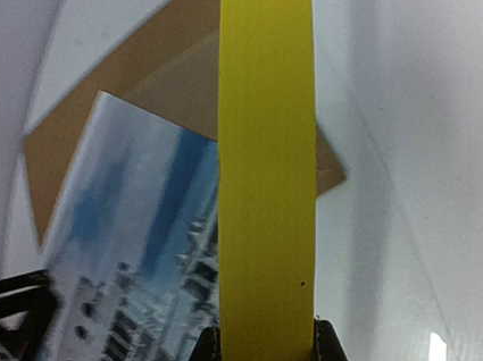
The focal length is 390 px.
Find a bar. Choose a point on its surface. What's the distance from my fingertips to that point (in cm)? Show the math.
Where the fingertips would meet: at (263, 344), depth: about 9.3 cm
Bar: at (265, 99), depth: about 8.7 cm
Forward = object depth - fingertip depth = 8.7 - 9.3 = -0.6 cm
Right of the fingertips: about 0.1 cm
Down from the fingertips: about -6.2 cm
Total distance = sqrt(forward^2 + right^2 + down^2) = sqrt((-0.6)^2 + 0.1^2 + (-6.2)^2) = 6.2 cm
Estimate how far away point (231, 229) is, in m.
0.085
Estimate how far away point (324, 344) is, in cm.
8.0
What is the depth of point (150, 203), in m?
0.385
